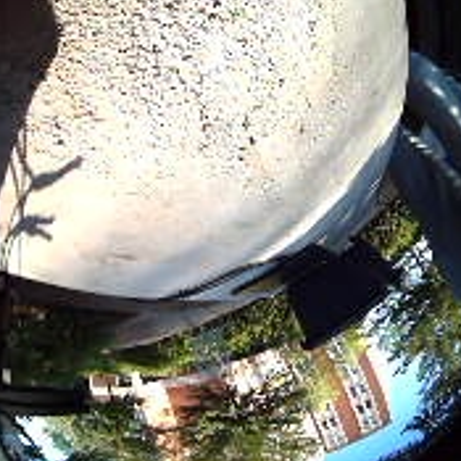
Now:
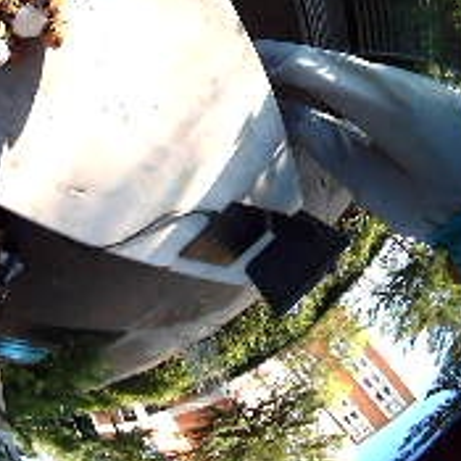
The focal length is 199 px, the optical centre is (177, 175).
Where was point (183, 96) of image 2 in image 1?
[338, 116]
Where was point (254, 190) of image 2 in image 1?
[335, 227]
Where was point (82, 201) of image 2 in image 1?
[127, 267]
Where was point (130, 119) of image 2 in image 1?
[249, 155]
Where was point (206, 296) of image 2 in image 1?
hidden
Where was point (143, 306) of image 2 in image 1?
hidden
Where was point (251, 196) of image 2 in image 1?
[330, 232]
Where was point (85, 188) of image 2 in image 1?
[135, 256]
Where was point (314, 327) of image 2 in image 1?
hidden
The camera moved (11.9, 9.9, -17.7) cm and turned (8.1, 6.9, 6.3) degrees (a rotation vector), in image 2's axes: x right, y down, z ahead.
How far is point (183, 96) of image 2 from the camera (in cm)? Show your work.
In image 1: (338, 116)
Lens distortion: too large to triangulate
Depth ~ 35.6 cm
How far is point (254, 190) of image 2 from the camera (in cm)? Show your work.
In image 1: (335, 227)
Lens distortion: too large to triangulate
Depth ~ 61.3 cm
